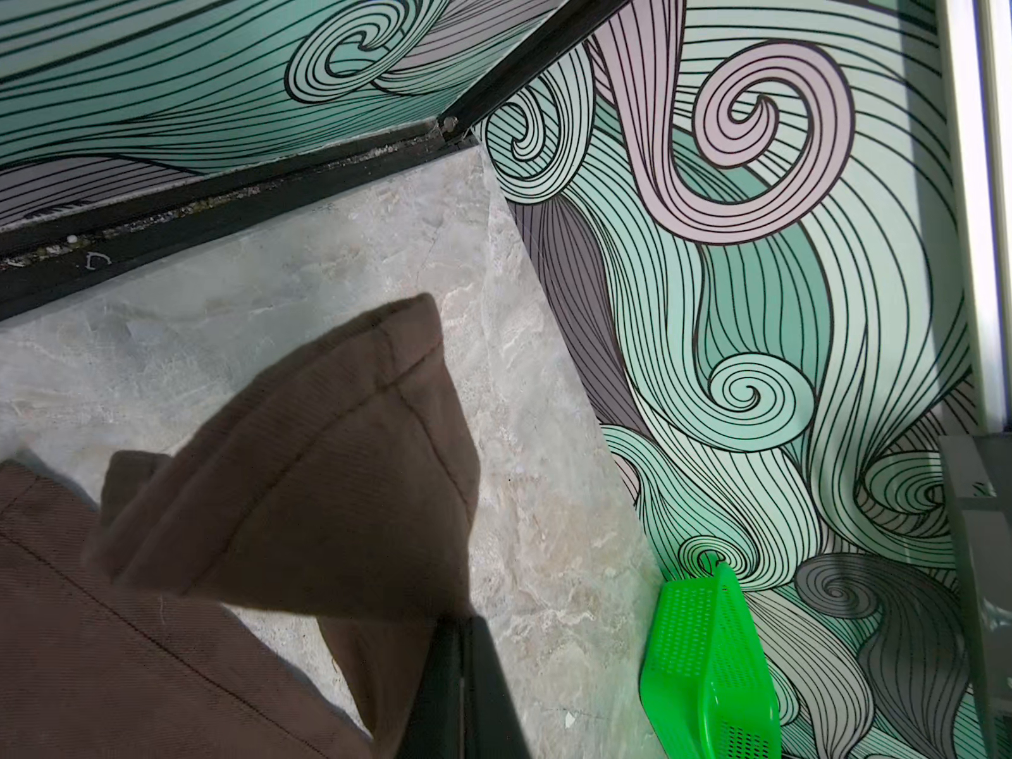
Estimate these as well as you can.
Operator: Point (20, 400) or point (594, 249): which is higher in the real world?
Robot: Point (594, 249)
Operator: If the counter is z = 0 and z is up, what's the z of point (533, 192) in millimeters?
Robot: 21 mm
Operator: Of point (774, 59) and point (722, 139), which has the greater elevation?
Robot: Point (774, 59)
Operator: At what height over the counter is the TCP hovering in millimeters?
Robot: 215 mm
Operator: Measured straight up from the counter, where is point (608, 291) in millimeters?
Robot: 66 mm
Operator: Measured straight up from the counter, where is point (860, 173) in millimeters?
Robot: 314 mm
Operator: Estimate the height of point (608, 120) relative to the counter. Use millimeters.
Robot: 130 mm
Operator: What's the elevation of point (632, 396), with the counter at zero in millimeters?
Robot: 46 mm
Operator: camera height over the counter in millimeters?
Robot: 288 mm
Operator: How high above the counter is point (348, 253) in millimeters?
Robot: 0 mm
